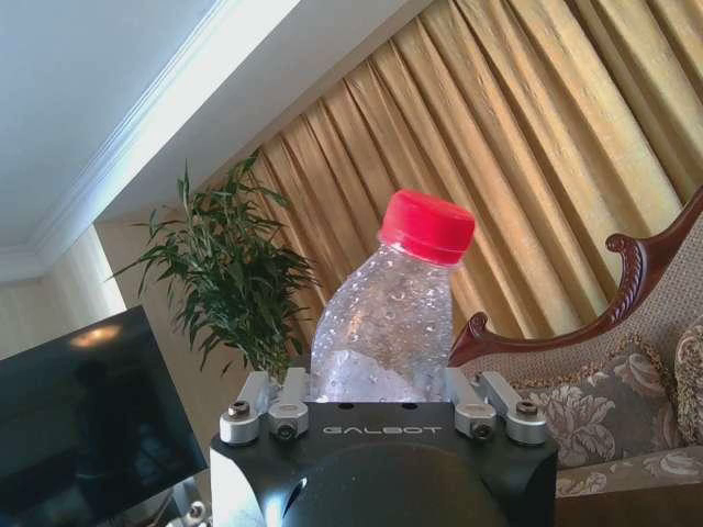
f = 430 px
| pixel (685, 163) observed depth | 1.74 m |
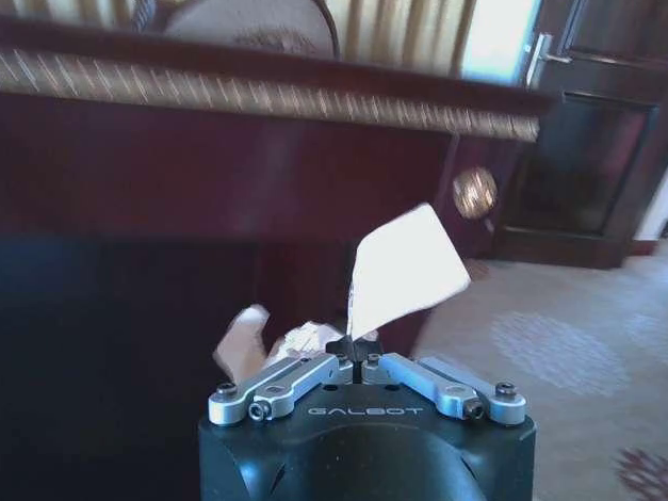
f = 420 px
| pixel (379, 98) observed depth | 0.33 m |
